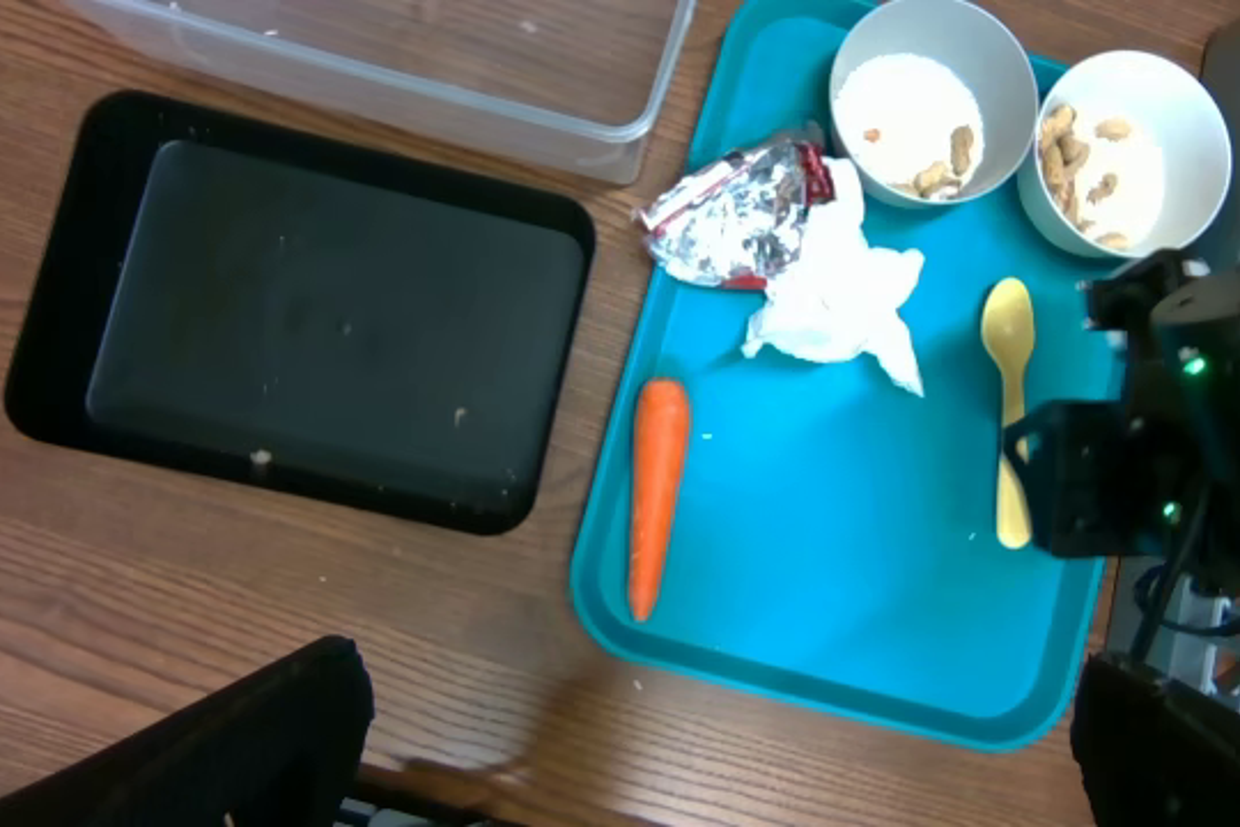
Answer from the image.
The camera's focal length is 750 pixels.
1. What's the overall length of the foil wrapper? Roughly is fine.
The span of the foil wrapper along its longest direction is 102 mm.
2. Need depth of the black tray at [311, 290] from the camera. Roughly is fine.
Seen from the camera, the black tray at [311, 290] lies at a depth of 420 mm.
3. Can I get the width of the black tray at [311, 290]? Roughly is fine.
The physical width of the black tray at [311, 290] comes out to 272 mm.
